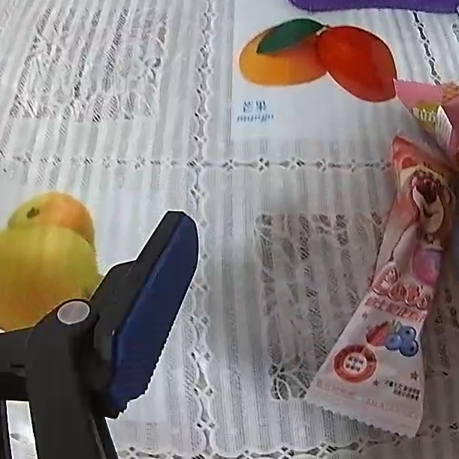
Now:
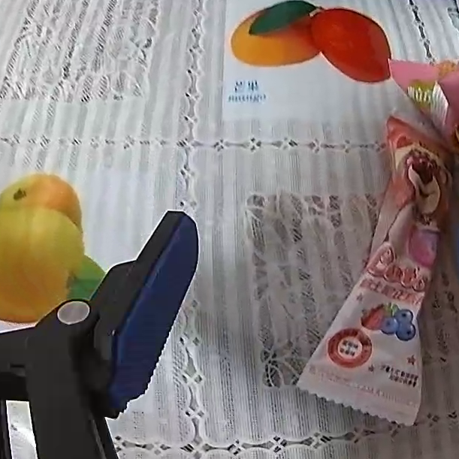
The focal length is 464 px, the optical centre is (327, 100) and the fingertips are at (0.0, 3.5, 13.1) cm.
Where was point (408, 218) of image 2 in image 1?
[412, 238]
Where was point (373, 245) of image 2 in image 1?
[378, 264]
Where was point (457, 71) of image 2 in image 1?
out of view
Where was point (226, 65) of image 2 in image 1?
[234, 85]
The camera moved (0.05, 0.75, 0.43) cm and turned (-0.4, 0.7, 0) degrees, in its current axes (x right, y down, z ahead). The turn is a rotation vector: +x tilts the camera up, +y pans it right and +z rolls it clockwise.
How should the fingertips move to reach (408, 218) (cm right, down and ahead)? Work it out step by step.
Match in image 1: (412, 238)
Lens distortion: too large to triangulate
Depth by eye ≈ 16.1 cm
Right of the camera ≈ 2.9 cm
Down from the camera ≈ 4.3 cm
From the fingertips = (right, down, depth) − fingertips = (2.9, 4.3, 16.1) − (0.0, 3.5, 13.1) = (2.9, 0.8, 3.0) cm
Between the fingers? no
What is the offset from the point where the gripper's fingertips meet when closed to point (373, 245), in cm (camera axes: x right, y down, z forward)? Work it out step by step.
Match in image 1: (378, 264)
Lens distortion: too large to triangulate
Depth by eye ≈ 17.1 cm
Right of the camera ≈ 1.8 cm
Down from the camera ≈ 5.6 cm
From the fingertips = (right, down, depth) − fingertips = (1.8, 5.6, 17.1) − (0.0, 3.5, 13.1) = (1.8, 2.1, 4.0) cm
Between the fingers? no
